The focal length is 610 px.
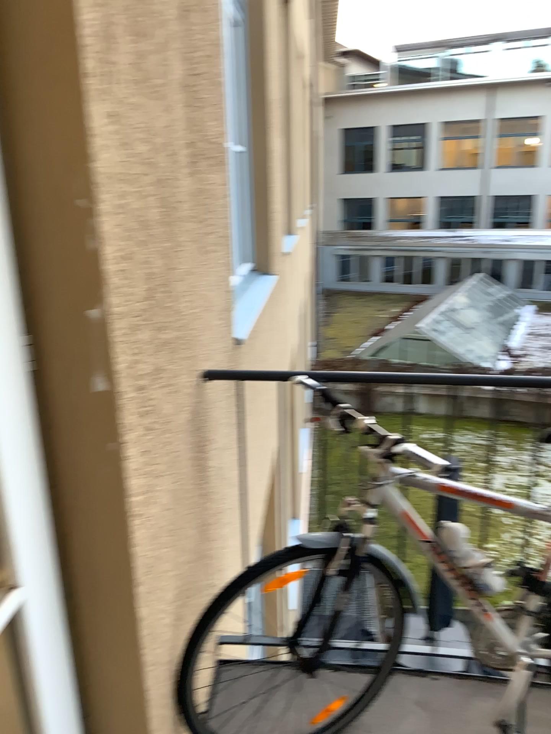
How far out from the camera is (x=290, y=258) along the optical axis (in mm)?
4512

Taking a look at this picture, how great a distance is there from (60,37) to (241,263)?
2876 mm

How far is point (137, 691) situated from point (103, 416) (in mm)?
638

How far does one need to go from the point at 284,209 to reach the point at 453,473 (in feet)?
10.6

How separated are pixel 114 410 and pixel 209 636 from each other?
33.3 inches

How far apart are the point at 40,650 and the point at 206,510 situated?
0.84m

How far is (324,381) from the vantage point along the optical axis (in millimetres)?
1842

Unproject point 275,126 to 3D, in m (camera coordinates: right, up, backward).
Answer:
(0.01, 1.62, -4.22)

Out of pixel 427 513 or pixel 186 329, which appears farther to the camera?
pixel 427 513

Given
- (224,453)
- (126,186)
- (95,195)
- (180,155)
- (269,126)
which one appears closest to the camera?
(95,195)

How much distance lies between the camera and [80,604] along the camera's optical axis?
126 centimetres

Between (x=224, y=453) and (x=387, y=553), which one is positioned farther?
(x=224, y=453)

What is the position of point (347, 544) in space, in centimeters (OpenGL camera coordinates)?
(19, -49, -160)

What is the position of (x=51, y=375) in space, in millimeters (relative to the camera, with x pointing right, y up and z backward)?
(-409, -31, -1118)

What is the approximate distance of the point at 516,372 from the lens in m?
1.79

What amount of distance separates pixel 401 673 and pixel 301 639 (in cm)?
48

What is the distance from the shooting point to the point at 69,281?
1066 mm

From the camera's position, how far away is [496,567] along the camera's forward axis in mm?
1795

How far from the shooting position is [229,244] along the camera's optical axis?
12.0ft

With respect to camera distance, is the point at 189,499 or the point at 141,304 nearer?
the point at 141,304

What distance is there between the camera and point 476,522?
6.31 ft

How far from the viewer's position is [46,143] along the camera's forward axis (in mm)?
1003

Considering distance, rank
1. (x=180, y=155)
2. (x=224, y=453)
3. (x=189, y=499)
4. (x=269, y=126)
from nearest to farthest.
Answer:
(x=180, y=155) → (x=189, y=499) → (x=224, y=453) → (x=269, y=126)
